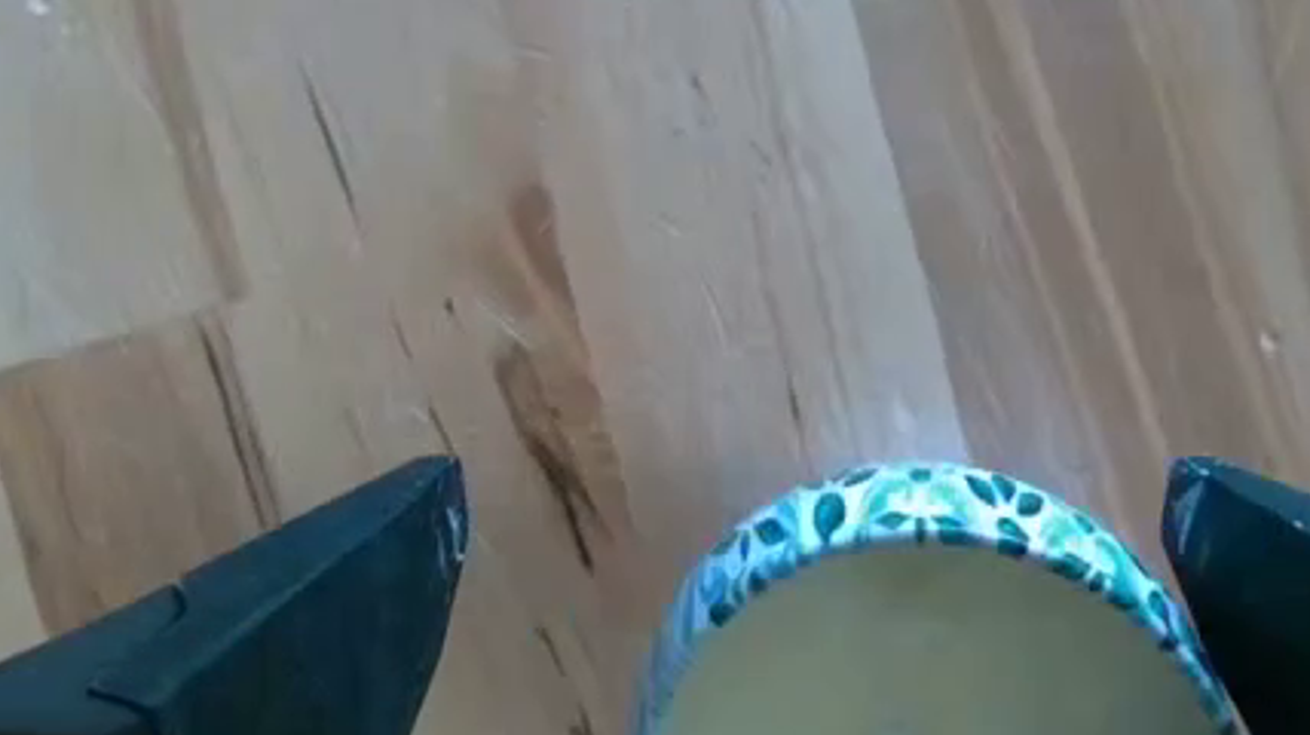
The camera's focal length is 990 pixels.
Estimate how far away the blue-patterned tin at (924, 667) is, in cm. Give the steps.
Actual size ≈ 5.5 cm
Edges: (650, 667), (1207, 667)
Apparent size = 1207 − 650 = 557 px
Distance from the camera = focal length × actual size ÷ apparent size = 990 × 5.5 ÷ 557 = 9.8 cm
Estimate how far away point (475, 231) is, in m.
0.132
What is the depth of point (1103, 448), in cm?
12.3
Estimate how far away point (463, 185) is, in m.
0.132
